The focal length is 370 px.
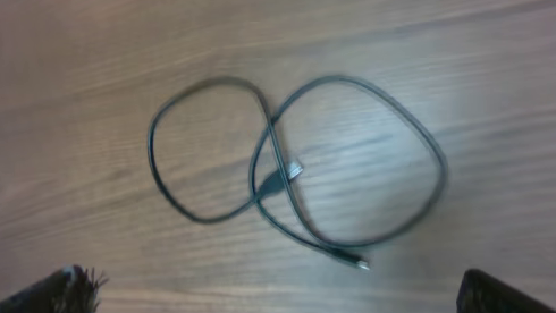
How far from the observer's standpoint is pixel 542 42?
0.27 meters

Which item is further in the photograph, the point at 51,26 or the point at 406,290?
the point at 51,26

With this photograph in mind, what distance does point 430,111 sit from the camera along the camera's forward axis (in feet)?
0.97

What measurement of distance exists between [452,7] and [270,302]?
0.29 metres

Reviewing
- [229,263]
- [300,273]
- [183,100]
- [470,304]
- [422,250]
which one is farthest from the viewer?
[183,100]

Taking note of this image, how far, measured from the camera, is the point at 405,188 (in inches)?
11.69

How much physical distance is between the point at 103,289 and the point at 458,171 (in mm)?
358

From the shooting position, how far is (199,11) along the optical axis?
0.36 metres

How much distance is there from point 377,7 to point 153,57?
22.5 cm

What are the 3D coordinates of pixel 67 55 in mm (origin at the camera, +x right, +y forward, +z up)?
(-239, 415, 115)

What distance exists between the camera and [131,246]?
37.4 cm

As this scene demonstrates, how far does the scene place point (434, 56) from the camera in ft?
0.97

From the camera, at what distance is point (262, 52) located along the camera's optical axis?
0.34 m

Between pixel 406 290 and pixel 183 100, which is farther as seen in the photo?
pixel 183 100

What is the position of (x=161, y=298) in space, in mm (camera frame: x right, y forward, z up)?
(-113, 360, -139)

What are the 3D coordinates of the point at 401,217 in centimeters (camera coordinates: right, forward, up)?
(9.9, 29.7, -4.9)

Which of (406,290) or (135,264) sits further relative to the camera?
(135,264)

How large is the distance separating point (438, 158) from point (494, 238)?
7.2 cm

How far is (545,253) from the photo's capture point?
0.27 m

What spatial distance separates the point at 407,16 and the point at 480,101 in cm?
9.1

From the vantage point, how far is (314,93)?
32.4 cm

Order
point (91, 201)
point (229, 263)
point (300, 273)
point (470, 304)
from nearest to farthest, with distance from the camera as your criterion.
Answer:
point (470, 304), point (300, 273), point (229, 263), point (91, 201)

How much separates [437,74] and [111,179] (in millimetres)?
329
